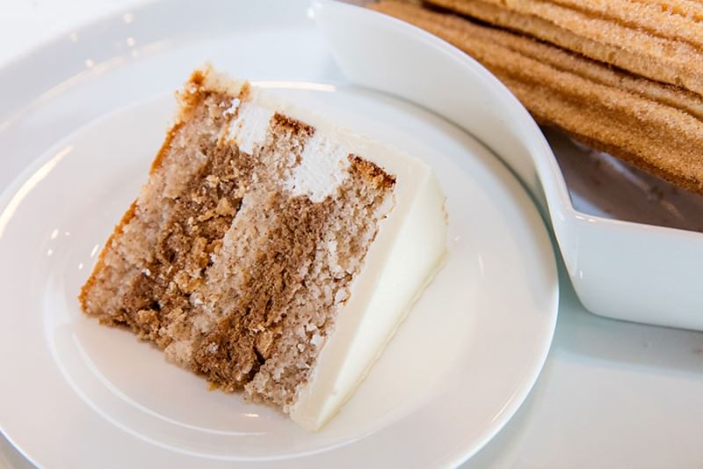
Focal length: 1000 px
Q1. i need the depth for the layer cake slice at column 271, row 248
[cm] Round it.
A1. The layer cake slice at column 271, row 248 sits about 34 centimeters away.

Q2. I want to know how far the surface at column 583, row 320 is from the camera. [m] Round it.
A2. Somewhere near 0.34 meters.

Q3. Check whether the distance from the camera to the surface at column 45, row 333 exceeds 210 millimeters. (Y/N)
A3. Y.

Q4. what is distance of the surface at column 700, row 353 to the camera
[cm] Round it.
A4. Roughly 33 centimeters.

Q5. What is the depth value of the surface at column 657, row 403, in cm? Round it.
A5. 32 centimeters or so.

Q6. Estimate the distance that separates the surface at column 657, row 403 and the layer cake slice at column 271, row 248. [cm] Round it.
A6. I get 14 centimeters.

